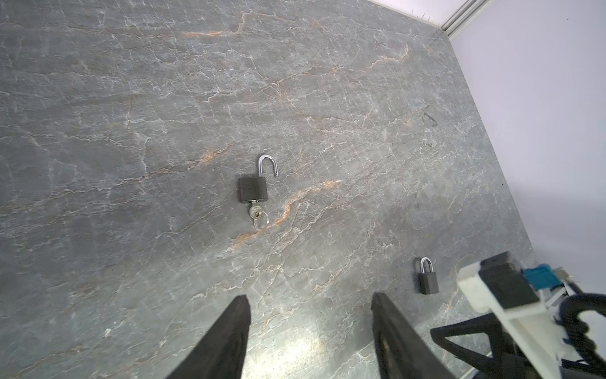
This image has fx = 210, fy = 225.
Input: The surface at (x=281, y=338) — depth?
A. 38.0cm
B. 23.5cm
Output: B
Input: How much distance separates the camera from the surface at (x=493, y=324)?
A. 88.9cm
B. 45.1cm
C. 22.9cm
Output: C
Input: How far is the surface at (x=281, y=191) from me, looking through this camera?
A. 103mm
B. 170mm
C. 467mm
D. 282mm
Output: D
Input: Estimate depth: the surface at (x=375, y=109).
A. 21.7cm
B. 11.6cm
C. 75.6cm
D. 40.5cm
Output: D
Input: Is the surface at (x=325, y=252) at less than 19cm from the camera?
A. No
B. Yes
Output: A
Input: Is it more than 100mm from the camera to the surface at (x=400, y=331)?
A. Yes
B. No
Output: B
